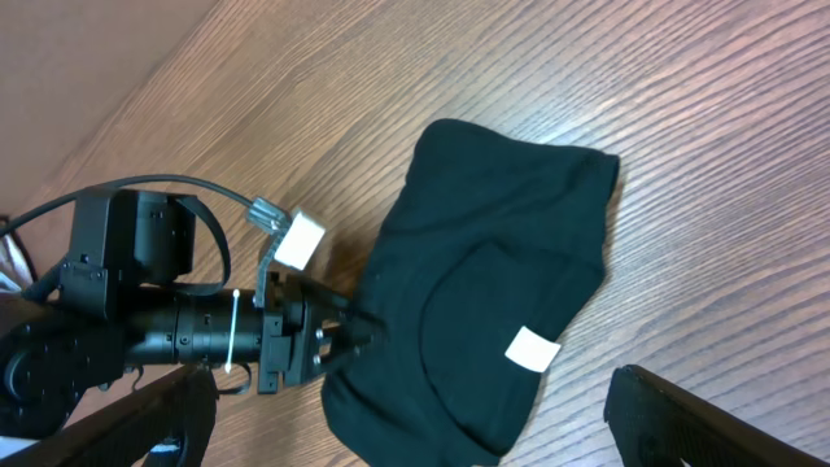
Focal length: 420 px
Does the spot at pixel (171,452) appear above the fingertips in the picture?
no
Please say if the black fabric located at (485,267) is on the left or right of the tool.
right
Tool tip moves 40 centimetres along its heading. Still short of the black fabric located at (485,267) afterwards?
no
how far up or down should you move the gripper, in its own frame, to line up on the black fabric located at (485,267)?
down by 9.9 centimetres
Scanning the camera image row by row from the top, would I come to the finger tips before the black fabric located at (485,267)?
no
